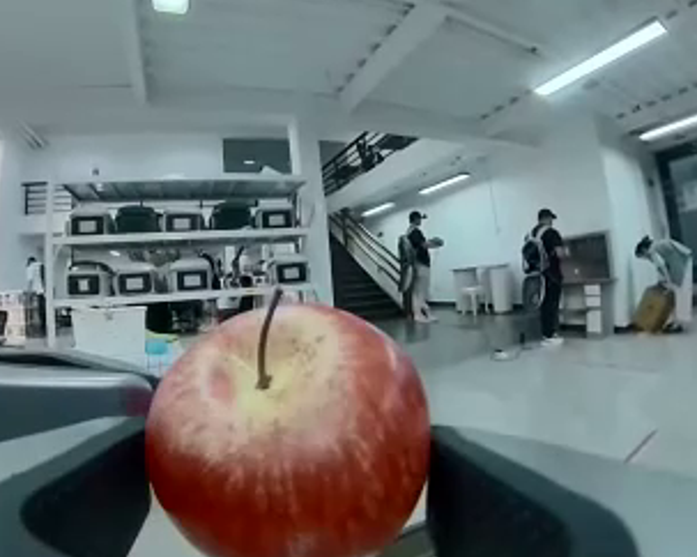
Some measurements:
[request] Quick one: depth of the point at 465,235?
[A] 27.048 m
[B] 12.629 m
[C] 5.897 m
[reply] C
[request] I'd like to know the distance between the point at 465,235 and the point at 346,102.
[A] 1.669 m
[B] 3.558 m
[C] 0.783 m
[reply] B
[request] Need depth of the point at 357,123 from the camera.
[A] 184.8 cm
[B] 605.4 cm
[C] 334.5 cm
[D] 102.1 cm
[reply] C
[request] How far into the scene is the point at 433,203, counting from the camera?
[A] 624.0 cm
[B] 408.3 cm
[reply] A
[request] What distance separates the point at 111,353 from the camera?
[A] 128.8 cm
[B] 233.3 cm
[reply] A
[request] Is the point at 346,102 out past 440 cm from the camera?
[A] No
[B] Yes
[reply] A
